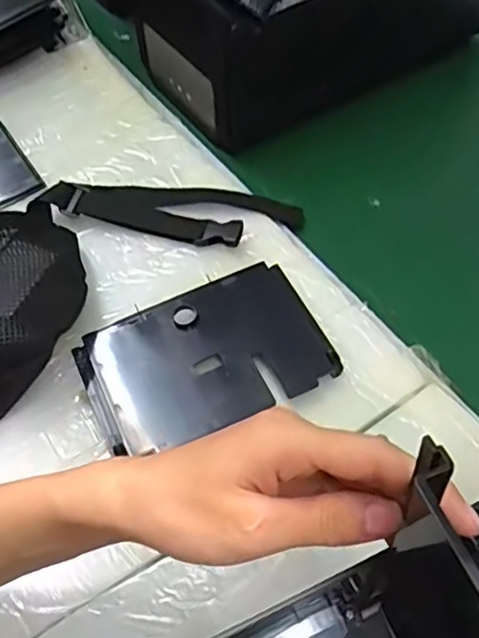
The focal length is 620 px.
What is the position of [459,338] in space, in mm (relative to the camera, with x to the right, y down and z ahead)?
(227, 21, 645)

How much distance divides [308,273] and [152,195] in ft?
0.571

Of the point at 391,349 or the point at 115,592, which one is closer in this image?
the point at 115,592

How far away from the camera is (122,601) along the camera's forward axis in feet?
1.260

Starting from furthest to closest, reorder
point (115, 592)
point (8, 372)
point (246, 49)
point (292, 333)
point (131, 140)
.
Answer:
point (131, 140) > point (246, 49) > point (292, 333) > point (8, 372) > point (115, 592)

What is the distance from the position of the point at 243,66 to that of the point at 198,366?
275 millimetres

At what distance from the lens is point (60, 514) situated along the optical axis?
260mm

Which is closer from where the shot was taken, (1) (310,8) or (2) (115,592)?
(2) (115,592)

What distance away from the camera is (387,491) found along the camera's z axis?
0.743 feet

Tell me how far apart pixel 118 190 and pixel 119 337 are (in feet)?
0.582

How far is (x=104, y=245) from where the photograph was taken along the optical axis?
564mm

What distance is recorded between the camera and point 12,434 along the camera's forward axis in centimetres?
46.1

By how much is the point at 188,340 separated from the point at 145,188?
0.616 ft

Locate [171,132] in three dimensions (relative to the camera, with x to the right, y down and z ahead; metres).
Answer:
(-0.070, -0.189, 0.642)

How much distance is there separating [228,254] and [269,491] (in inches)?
12.77

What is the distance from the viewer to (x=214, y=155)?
613 millimetres

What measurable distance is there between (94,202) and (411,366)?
0.325m

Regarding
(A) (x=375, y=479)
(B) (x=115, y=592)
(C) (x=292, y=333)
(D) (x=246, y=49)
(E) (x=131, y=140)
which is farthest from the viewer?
(E) (x=131, y=140)

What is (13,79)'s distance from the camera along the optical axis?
71.6cm

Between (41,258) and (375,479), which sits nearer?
(375,479)

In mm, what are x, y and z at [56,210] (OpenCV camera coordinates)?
(-169, -99, 569)

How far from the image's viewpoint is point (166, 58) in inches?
26.22

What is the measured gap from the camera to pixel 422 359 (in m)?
0.484
